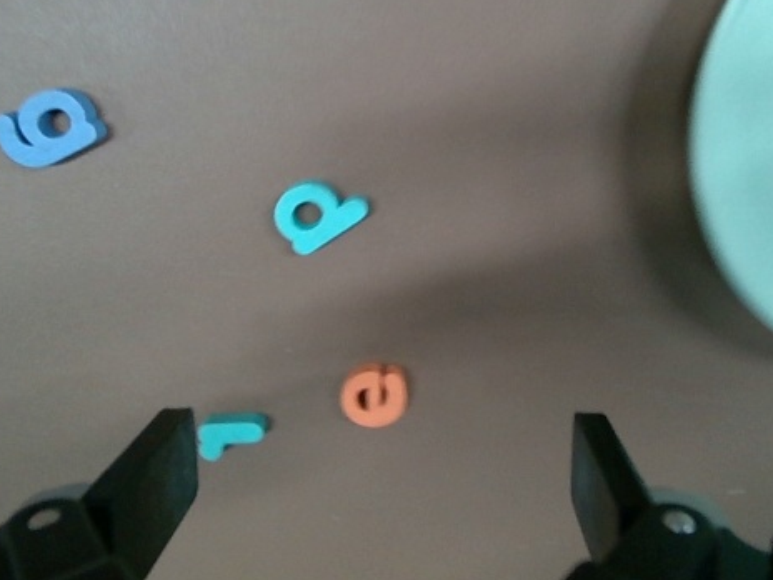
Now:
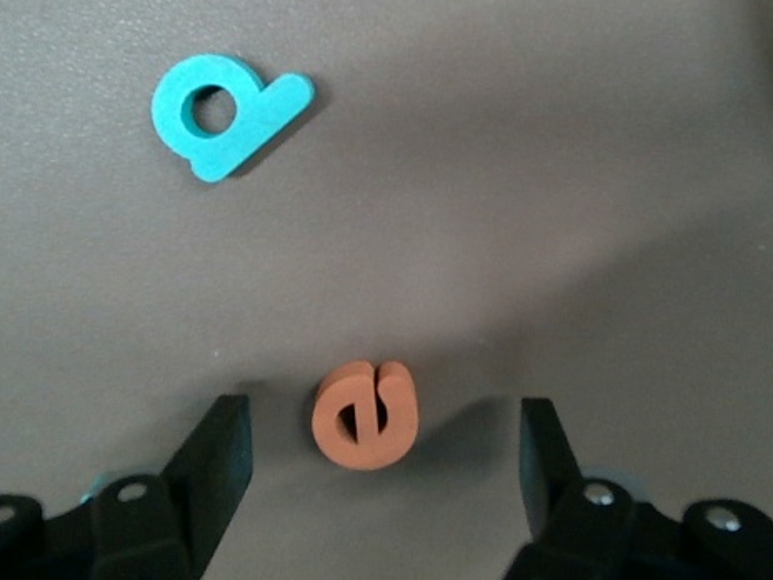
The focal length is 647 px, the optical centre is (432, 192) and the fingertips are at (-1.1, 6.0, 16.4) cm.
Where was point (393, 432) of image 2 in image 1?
[391, 405]
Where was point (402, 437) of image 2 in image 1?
[396, 408]
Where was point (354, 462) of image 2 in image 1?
[366, 422]
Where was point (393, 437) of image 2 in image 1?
[391, 408]
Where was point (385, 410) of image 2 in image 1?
[387, 392]
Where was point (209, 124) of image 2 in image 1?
[305, 222]
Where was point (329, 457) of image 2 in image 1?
[350, 419]
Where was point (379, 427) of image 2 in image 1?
[382, 402]
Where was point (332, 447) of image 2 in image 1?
[352, 413]
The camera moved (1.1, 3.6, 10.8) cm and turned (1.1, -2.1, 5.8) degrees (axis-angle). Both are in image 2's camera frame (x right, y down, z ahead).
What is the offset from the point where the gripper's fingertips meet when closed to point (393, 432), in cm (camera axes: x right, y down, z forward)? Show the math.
Match in image 1: (391, 405)
Lens distortion: small
With the camera's turn undone = (391, 405) rotated by (-1.1, 2.1, -5.8) degrees = (437, 420)
Shift in x = 437 - 393 = 44 px
Pixels from centre = 437 - 432 = 5 px
Depth = (focal length * move right - pixels from centre * move ahead) / shift = (647 * 1.1 - 5 * 10.8) / 44 = (711.7 - 54) / 44 = 657.7 / 44 = 14.9 cm
Right of the camera = (x - centre x) * depth / focal length = (393 - 432) * 14.9 / 647 = -0.9 cm
Down from the camera = (y - centre y) * depth / focal length = (432 - 192) * 14.9 / 647 = 5.5 cm
Offset = (right, down, depth) - fingertips = (-0.9, 5.5, 14.9) - (-1.1, 6.0, 16.4) = (0.2, -0.5, -1.5) cm
Between the fingers? yes
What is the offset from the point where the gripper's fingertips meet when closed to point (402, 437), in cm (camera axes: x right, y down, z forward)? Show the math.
Match in image 1: (396, 408)
Lens distortion: small
With the camera's turn undone = (396, 408) rotated by (-1.1, 2.1, -5.8) degrees = (442, 423)
Shift in x = 442 - 402 = 40 px
Pixels from centre = 442 - 432 = 10 px
Depth = (focal length * move right - pixels from centre * move ahead) / shift = (647 * 1.1 - 10 * 10.8) / 40 = (711.7 - 108) / 40 = 603.7 / 40 = 15.1 cm
Right of the camera = (x - centre x) * depth / focal length = (402 - 432) * 15.1 / 647 = -0.7 cm
Down from the camera = (y - centre y) * depth / focal length = (437 - 192) * 15.1 / 647 = 5.7 cm
Offset = (right, down, depth) - fingertips = (-0.7, 5.7, 15.1) - (-1.1, 6.0, 16.4) = (0.4, -0.3, -1.3) cm
Between the fingers? yes
